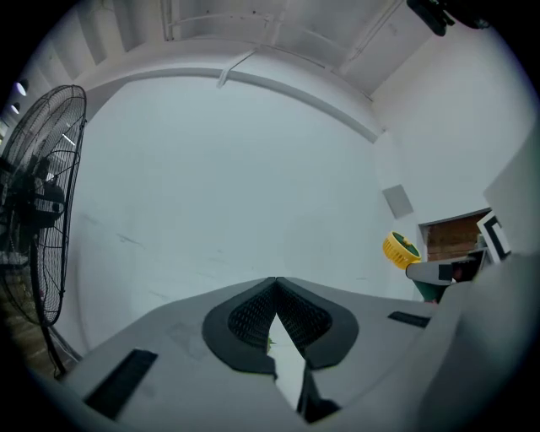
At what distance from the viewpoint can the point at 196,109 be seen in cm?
46.3

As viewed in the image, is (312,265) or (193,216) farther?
(312,265)

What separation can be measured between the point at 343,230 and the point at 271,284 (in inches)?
21.17

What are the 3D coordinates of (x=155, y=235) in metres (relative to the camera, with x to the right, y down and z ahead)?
(-0.385, 0.063, 0.332)

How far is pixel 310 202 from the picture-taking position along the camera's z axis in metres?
0.51

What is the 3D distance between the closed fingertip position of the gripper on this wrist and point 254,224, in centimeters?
32.8

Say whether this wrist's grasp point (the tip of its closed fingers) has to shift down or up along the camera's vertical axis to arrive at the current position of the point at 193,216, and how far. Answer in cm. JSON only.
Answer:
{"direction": "up", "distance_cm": 5.5}

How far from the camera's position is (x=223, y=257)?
1.248ft

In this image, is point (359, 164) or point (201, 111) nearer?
point (201, 111)

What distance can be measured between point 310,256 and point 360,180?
550 mm

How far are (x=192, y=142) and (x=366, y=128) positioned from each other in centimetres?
115.2

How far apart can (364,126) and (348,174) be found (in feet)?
1.80

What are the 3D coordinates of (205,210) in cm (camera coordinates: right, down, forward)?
(-22.3, -2.1, 39.5)

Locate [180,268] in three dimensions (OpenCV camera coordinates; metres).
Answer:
(-0.289, 0.164, 0.336)

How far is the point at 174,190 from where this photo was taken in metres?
0.38

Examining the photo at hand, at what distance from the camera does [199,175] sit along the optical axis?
41.2cm

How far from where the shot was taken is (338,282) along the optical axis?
1.537ft

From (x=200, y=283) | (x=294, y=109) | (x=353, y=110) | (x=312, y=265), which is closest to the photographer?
(x=200, y=283)

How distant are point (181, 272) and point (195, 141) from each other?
496mm

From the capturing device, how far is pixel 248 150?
19.05 inches

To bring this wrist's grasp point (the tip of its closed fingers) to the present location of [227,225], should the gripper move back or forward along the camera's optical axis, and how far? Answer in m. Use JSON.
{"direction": "forward", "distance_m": 0.295}

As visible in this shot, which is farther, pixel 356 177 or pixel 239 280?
pixel 356 177

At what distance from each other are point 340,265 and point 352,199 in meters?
0.33

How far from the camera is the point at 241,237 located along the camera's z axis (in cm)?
40.9

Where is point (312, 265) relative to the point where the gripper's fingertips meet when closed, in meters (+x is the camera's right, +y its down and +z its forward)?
(0.144, 0.130, 0.343)

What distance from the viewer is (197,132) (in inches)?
17.39

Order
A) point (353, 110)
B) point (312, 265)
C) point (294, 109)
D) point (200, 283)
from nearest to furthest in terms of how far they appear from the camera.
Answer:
point (200, 283) < point (312, 265) < point (294, 109) < point (353, 110)
